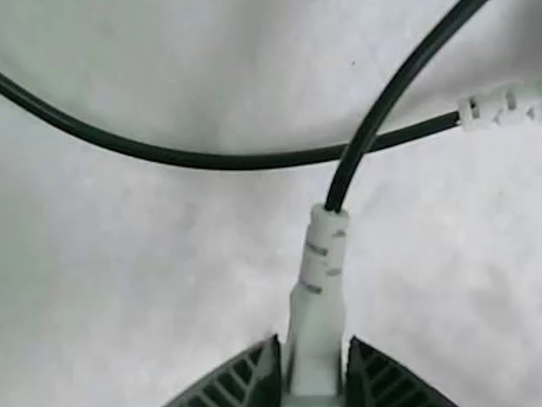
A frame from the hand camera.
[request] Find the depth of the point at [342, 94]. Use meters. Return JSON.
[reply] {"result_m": 0.128}
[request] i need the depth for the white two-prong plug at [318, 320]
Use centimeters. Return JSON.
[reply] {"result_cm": 11.5}
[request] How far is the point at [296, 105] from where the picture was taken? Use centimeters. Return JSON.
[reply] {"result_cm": 13.0}
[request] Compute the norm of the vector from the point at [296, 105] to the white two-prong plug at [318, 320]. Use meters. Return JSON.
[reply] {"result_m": 0.045}
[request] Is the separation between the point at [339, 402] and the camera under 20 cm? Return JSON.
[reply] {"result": true}
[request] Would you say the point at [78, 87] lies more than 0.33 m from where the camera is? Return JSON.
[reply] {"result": false}
